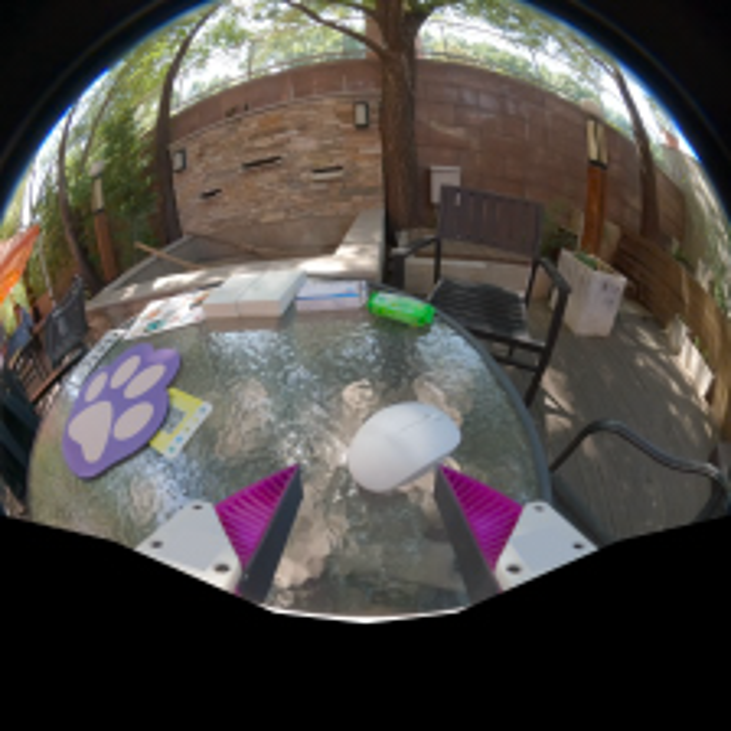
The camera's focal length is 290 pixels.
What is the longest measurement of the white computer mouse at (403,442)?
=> 3.2 inches.
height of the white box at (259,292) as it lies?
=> 1.1 inches.
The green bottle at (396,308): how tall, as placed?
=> 1.0 inches.
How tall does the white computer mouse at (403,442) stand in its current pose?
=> 1.5 inches.
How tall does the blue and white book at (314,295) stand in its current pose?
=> 0.9 inches.
